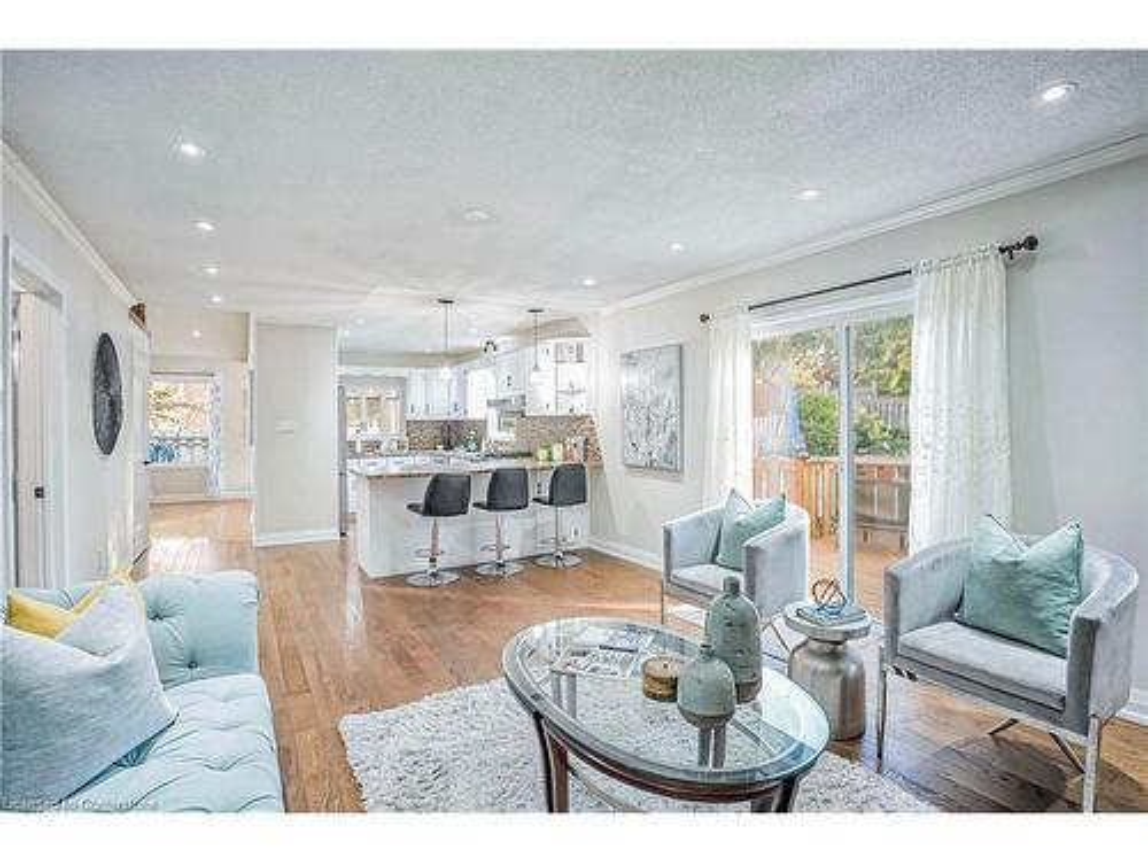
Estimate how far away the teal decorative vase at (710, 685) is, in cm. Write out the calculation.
Endpoints: (706, 643), (706, 727)
Actual span ≈ 24.6 cm
Span in pixels = 727 - 643 = 84 px
Focal length ≈ 620 px
Depth = focal length * actual span / span in pixels = 620 * 24.6 / 84 = 181.6 cm
